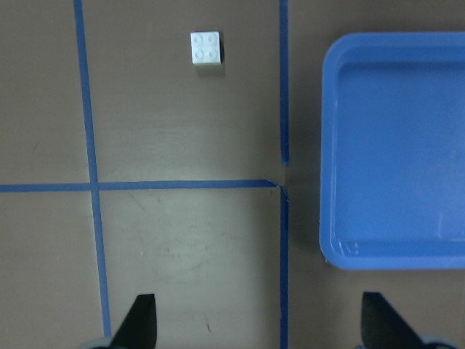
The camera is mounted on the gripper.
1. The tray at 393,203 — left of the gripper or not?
No
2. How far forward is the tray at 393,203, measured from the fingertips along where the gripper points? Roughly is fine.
Approx. 25 cm
